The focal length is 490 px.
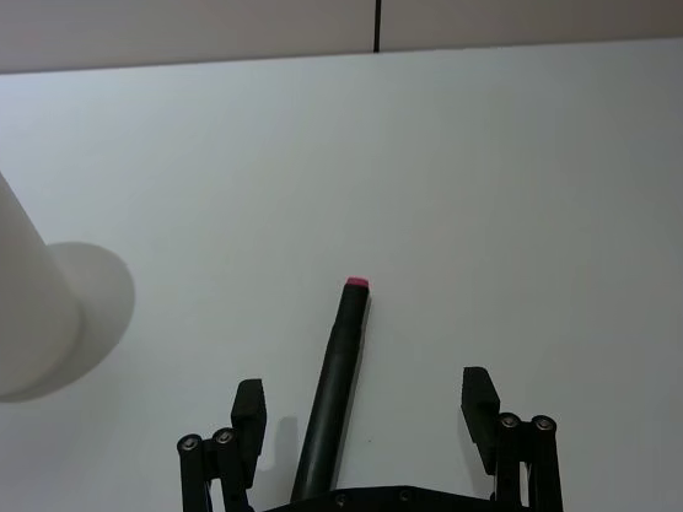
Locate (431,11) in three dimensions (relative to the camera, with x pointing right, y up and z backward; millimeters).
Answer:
(71, 193, -374)

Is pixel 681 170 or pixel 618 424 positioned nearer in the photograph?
pixel 618 424

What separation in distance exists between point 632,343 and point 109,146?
0.364 meters

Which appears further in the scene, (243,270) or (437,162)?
(437,162)

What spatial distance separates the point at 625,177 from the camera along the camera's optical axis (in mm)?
344

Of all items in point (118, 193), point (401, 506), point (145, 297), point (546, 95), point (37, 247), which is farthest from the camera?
point (546, 95)

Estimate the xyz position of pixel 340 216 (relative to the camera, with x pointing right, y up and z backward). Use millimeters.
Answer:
(0, 26, -319)

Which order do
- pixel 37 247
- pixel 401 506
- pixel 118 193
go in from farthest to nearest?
pixel 118 193 → pixel 37 247 → pixel 401 506

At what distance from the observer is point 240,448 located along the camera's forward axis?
0.147 meters

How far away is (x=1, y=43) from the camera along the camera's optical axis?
0.376 m

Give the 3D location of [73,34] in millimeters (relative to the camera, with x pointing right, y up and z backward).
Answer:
(-208, 172, -374)

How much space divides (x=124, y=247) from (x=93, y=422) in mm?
107

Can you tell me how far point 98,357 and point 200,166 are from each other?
14.4 cm

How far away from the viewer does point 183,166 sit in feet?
1.108

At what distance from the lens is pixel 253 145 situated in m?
0.349

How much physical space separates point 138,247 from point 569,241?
0.275 m

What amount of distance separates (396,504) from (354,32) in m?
0.362

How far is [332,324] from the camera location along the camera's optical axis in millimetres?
275

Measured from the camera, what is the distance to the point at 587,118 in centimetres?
37.8

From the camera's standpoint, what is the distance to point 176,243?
0.991 feet

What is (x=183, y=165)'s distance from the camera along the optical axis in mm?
338

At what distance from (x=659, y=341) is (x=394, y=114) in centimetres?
23.5

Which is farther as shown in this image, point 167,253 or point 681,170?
point 681,170
